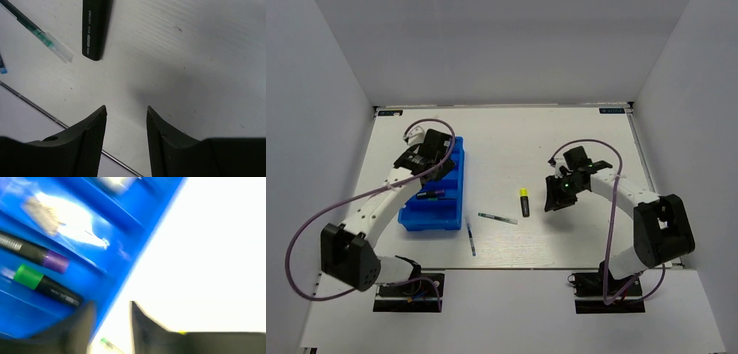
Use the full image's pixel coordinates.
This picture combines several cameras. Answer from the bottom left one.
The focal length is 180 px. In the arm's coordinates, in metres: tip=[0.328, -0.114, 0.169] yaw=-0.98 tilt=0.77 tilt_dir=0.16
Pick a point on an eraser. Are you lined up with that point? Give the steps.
Eraser: pixel (40, 212)
Spot straight below the gripper: (79, 276)
Gap right in the picture ≈ -0.053 m
Gap up in the picture ≈ 0.092 m
Picture right, in the arm's axes = (cos(yaw), sin(yaw)) = (cos(-0.98), sin(-0.98)) = (0.557, -0.830)
Picture up, in the arm's axes = (-sin(yaw), cos(yaw)) = (0.830, 0.557)
Move = gap right * picture right + gap up * picture up = -0.053 * (0.557, -0.830) + 0.092 * (0.830, 0.557) = (0.047, 0.095) m
New position = tip + move = (0.328, -0.114) + (0.047, 0.095) = (0.375, -0.019) m
Length of the move = sqrt(0.047^2 + 0.095^2) = 0.106 m
Lined up (within 0.02 m)? 0.106 >= 0.02, so no
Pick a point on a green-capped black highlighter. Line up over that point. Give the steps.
Green-capped black highlighter: pixel (44, 284)
Spot straight below the gripper: (79, 276)
Gap right in the picture ≈ -0.055 m
Gap up in the picture ≈ -0.007 m
Picture right, in the arm's axes = (cos(yaw), sin(yaw)) = (cos(-0.98), sin(-0.98)) = (0.557, -0.830)
Picture up, in the arm's axes = (-sin(yaw), cos(yaw)) = (0.830, 0.557)
Move = gap right * picture right + gap up * picture up = -0.055 * (0.557, -0.830) + (-0.007) * (0.830, 0.557) = (-0.036, 0.042) m
New position = tip + move = (0.328, -0.114) + (-0.036, 0.042) = (0.292, -0.072) m
Length of the move = sqrt((-0.036)^2 + 0.042^2) = 0.055 m
Lined up before the move (within 0.02 m)? 0.055 >= 0.02, so no
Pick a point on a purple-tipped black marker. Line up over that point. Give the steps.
Purple-tipped black marker: pixel (28, 250)
Spot straight below the gripper: (79, 276)
Gap right in the picture ≈ -0.072 m
Gap up in the picture ≈ 0.042 m
Picture right, in the arm's axes = (cos(yaw), sin(yaw)) = (cos(-0.98), sin(-0.98)) = (0.557, -0.830)
Picture up, in the arm's axes = (-sin(yaw), cos(yaw)) = (0.830, 0.557)
Move = gap right * picture right + gap up * picture up = -0.072 * (0.557, -0.830) + 0.042 * (0.830, 0.557) = (-0.005, 0.083) m
New position = tip + move = (0.328, -0.114) + (-0.005, 0.083) = (0.323, -0.031) m
Length of the move = sqrt((-0.005)^2 + 0.083^2) = 0.083 m
Lined up before the move (within 0.02 m)? 0.083 >= 0.02, so no
